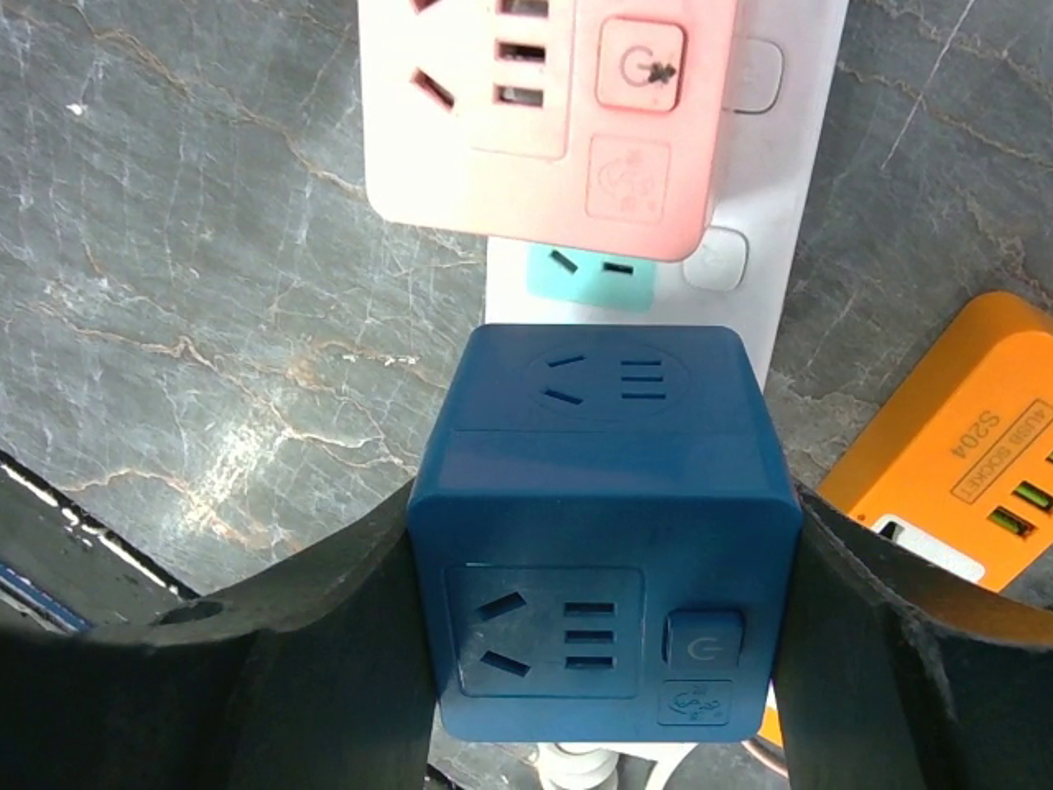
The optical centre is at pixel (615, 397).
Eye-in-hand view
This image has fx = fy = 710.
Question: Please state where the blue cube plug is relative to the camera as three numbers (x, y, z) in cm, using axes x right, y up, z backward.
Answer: -0.1, -1.8, -10.5

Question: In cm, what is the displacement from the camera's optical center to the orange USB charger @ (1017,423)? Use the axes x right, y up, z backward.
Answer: 10.1, -0.7, -17.8

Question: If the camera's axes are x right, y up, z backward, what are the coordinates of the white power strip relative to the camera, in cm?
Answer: 2.6, 2.7, -17.8

